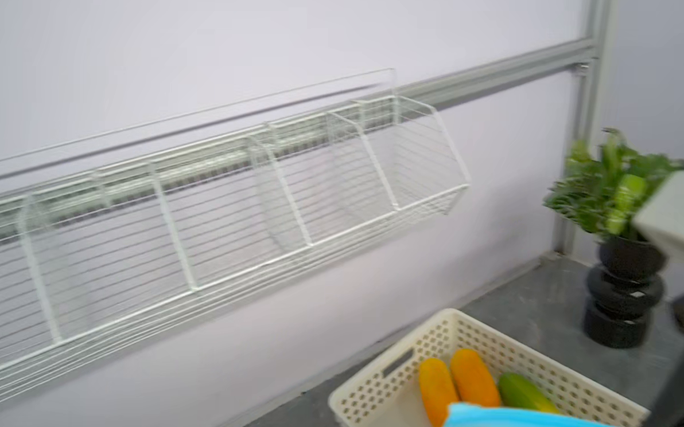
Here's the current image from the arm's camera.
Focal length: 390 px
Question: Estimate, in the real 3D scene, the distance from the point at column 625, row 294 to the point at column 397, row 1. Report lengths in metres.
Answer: 0.517 m

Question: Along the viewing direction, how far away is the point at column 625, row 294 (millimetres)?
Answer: 563 mm

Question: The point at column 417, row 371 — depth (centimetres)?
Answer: 58.0 cm

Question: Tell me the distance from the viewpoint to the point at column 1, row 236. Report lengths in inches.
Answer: 15.9 in

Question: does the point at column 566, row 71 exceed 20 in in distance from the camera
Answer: Yes

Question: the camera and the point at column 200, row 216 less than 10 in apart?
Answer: No

